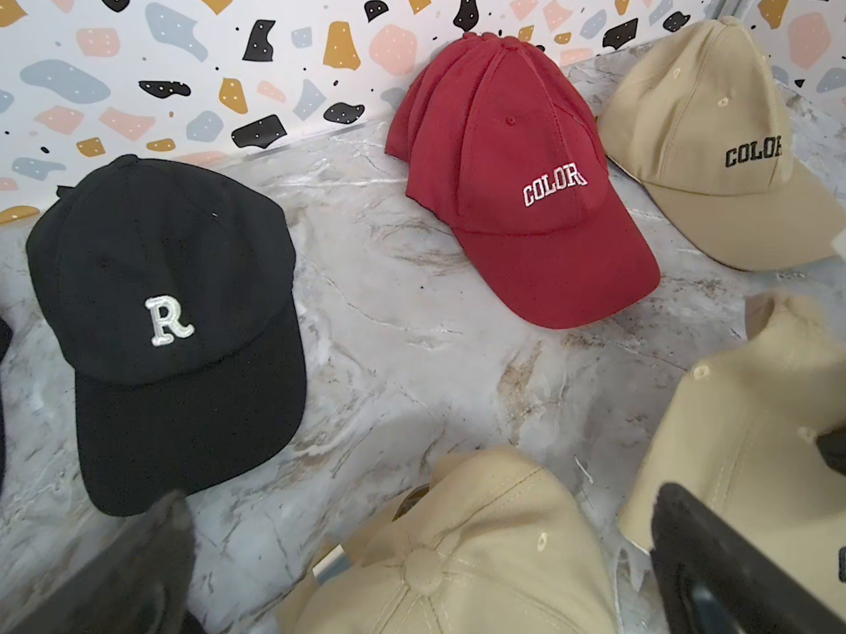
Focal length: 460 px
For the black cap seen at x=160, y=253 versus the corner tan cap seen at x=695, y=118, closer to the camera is the black cap.
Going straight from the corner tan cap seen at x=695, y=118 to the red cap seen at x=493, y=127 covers 0.211 meters.
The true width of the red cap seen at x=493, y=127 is 0.166 meters.
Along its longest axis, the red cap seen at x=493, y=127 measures 0.265 meters.
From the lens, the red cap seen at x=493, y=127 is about 0.383 meters away.
